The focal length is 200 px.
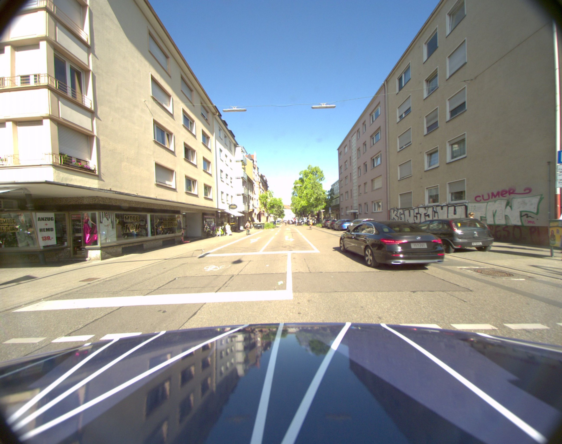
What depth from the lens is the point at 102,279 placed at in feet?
21.3

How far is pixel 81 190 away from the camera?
8.03m

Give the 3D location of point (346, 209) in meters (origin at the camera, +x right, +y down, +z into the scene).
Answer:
(12.01, -2.78, 36.71)

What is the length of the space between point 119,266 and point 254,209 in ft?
115

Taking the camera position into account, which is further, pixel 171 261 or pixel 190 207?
pixel 190 207

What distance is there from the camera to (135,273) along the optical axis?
7278 millimetres

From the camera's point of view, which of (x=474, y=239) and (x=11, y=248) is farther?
(x=11, y=248)

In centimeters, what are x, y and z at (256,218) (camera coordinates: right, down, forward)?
(-678, -152, 5286)

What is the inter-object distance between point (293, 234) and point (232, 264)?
14042 mm

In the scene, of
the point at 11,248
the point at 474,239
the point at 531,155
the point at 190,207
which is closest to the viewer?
the point at 474,239

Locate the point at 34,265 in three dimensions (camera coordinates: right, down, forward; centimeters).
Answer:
(-1100, 183, 877)

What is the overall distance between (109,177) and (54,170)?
221 centimetres

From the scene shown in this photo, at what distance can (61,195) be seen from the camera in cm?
733

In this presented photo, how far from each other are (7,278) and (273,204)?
34.8 metres

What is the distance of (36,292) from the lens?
537cm

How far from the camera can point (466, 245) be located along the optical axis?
7533 millimetres

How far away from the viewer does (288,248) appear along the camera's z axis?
11.4 m

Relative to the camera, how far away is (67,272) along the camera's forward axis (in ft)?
24.2

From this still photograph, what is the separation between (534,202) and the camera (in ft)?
28.3

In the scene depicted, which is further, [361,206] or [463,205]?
[361,206]

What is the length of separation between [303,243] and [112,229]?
10.5m

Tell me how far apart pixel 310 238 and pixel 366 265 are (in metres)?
10.0

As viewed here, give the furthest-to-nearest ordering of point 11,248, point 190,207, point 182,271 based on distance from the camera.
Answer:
point 190,207, point 11,248, point 182,271
